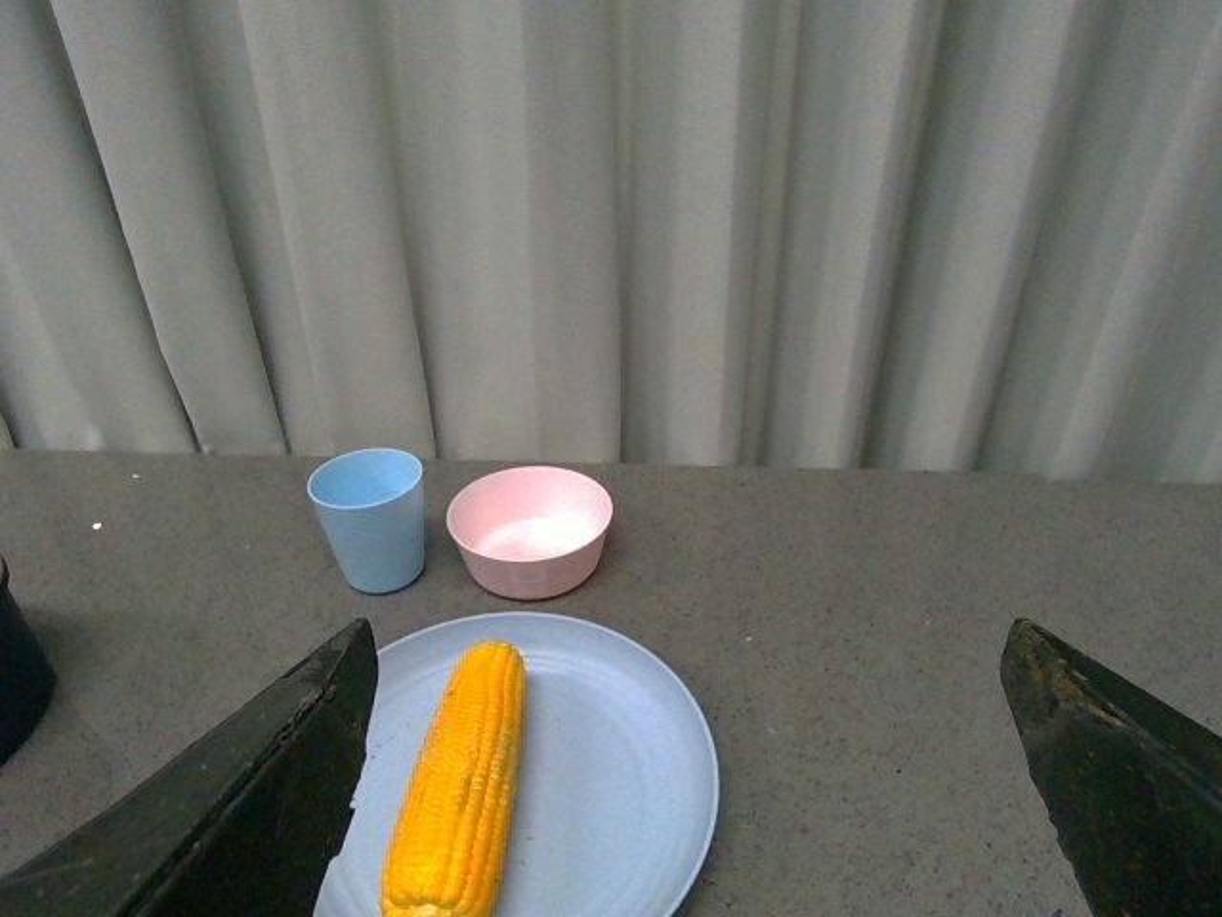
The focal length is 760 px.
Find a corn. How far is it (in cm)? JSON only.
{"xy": [461, 774], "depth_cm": 35.3}
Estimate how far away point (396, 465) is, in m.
0.558
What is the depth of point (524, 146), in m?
0.555
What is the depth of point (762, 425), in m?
0.723
